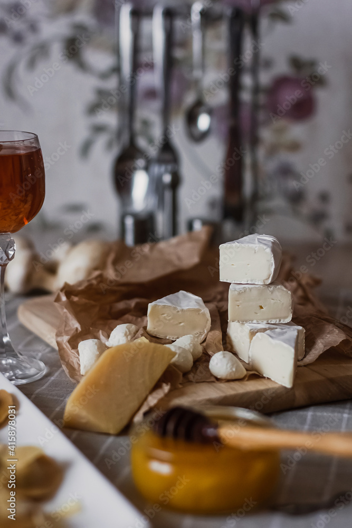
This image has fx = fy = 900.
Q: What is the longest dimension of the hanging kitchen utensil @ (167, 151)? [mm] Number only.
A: 279
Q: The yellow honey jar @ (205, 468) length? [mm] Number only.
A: 93
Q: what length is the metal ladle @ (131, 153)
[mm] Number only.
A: 290
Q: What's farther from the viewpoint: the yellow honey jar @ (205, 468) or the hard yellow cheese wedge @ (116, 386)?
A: hard yellow cheese wedge
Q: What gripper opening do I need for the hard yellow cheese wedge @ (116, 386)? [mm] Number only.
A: 45
